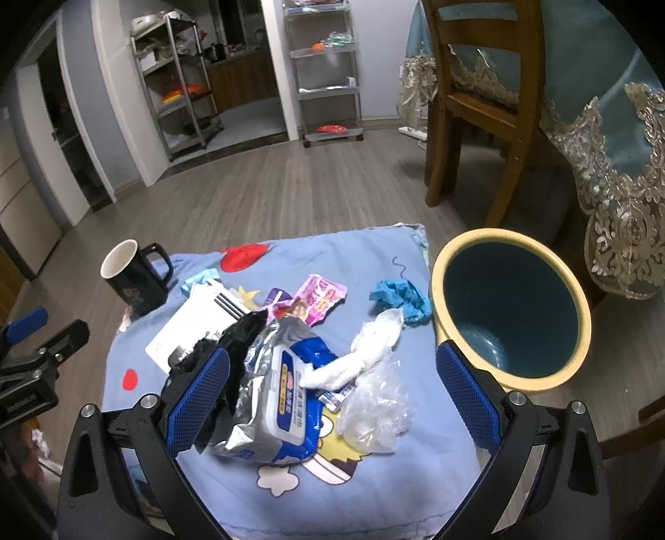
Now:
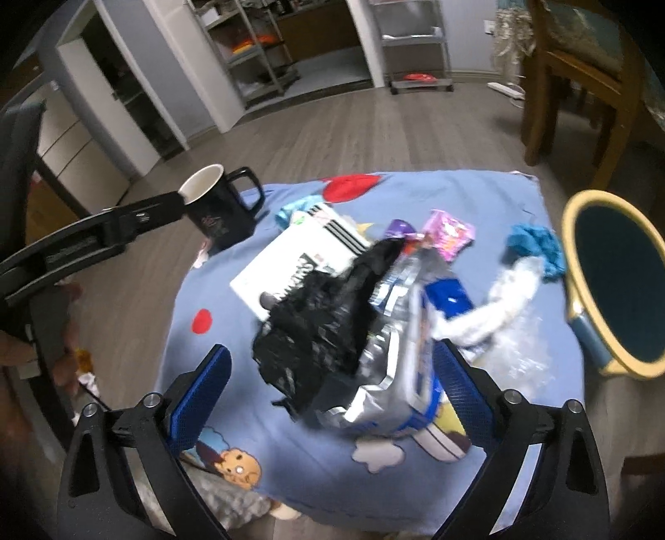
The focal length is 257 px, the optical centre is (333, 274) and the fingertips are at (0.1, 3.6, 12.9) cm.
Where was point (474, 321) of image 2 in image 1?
[335, 370]
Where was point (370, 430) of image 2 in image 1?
[252, 458]
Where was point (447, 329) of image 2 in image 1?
[312, 378]
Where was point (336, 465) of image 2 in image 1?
[245, 491]
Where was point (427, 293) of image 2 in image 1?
[294, 350]
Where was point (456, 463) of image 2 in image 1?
[343, 485]
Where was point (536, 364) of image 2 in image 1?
[387, 402]
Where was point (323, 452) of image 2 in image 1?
[233, 480]
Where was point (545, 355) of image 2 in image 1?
[397, 394]
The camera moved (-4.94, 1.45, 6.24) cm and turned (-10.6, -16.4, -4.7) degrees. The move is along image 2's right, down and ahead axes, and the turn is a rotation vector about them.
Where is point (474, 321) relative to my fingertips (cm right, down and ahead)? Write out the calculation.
Match in image 1: (335, 370)
Lens distortion: too large to triangulate
Estimated depth ≈ 18.3 cm
Right of the camera ≈ 11.5 cm
Down from the camera ≈ 3.8 cm
Offset = (right, down, depth) - fingertips = (11.5, 3.8, 18.3) - (0.1, 3.6, 12.9) = (11.4, 0.2, 5.4) cm
Is that point where the fingertips would close? no
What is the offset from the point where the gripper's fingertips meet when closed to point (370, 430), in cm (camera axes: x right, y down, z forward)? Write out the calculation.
Match in image 1: (252, 458)
Lens distortion: too large to triangulate
Estimated depth ≈ 13.9 cm
Right of the camera ≈ 2.3 cm
Down from the camera ≈ 9.9 cm
Offset = (right, down, depth) - fingertips = (2.3, 9.9, 13.9) - (0.1, 3.6, 12.9) = (2.2, 6.3, 1.0) cm
Is that point where the fingertips would close? no
